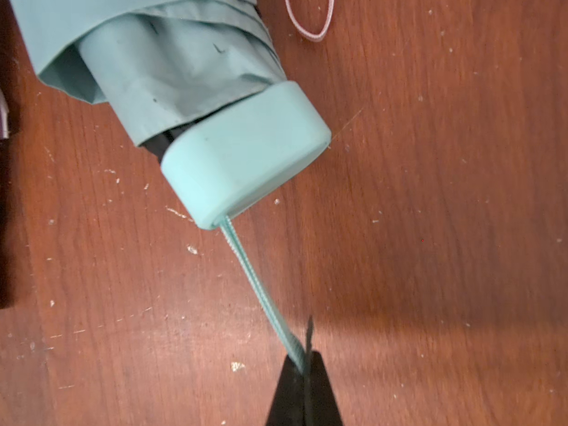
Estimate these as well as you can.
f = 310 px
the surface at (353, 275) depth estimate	0.14 metres
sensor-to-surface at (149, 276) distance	0.16 metres
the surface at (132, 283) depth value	0.16 metres
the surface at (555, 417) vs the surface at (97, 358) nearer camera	The surface at (555, 417)
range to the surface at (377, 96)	0.13 metres
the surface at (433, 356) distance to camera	0.14 metres
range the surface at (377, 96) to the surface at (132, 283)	0.14 metres
